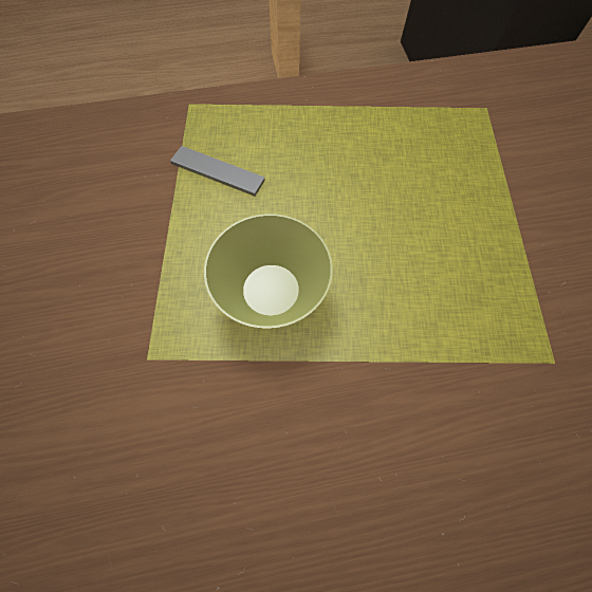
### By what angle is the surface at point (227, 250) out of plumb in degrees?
29 deg

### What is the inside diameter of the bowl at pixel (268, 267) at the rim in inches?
4 inches

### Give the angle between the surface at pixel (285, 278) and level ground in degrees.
0 deg

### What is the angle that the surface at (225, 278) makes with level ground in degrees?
59 deg

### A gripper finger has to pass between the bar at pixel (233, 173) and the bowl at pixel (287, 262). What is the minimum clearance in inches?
3 inches

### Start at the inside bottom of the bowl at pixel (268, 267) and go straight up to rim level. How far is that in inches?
2 inches

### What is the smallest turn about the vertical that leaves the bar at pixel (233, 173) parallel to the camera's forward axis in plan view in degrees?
67 deg

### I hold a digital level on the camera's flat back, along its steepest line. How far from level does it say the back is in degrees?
24 deg

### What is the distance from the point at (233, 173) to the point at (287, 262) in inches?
5 inches

